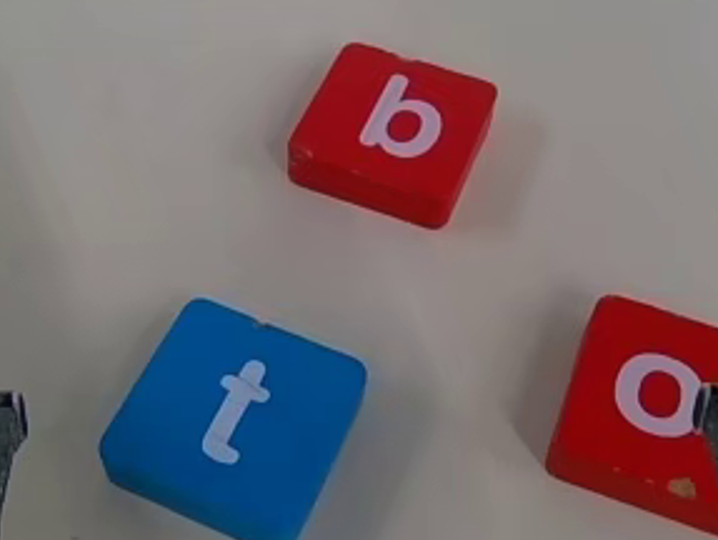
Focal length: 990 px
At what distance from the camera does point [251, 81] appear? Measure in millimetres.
approximately 193 millimetres

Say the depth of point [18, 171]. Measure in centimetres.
approximately 17.7 centimetres

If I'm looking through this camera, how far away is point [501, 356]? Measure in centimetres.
approximately 16.1 centimetres

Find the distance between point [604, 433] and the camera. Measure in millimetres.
approximately 144 millimetres

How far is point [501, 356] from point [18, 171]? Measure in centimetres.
approximately 9.1 centimetres

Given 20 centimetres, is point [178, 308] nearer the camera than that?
yes

